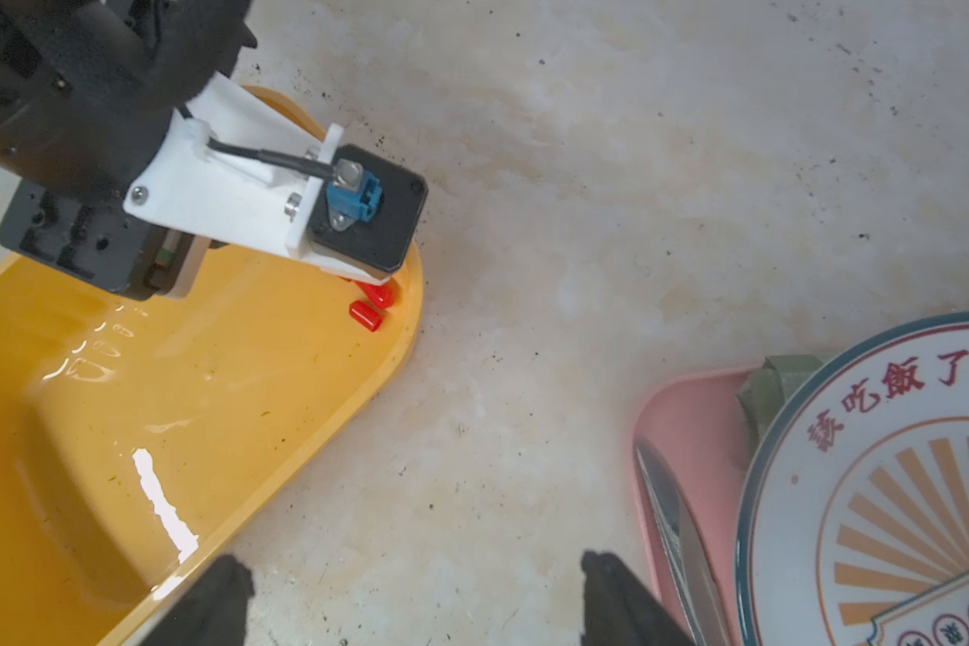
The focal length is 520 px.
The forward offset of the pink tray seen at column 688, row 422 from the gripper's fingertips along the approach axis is 12.2 cm.
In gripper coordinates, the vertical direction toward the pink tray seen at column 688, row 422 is down.
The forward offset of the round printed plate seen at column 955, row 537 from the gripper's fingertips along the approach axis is 7.7 cm.
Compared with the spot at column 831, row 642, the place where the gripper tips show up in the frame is higher.
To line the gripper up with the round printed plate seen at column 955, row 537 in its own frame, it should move 20.9 cm right and 9.0 cm down.
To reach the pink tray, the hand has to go right.
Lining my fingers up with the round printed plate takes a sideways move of 20.9 cm right.
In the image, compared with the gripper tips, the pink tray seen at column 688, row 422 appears higher.
